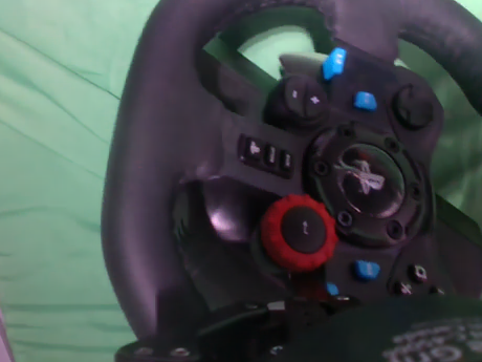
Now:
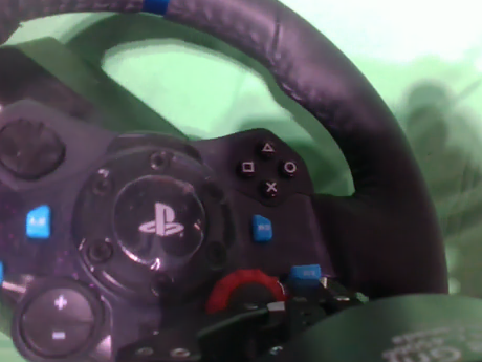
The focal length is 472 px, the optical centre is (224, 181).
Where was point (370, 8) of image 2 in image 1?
out of view
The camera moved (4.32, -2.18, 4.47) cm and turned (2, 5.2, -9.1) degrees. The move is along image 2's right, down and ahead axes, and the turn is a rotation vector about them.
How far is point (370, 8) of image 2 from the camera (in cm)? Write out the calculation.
Match in image 1: out of view, so can't triangulate
Depth ≈ 31.5 cm
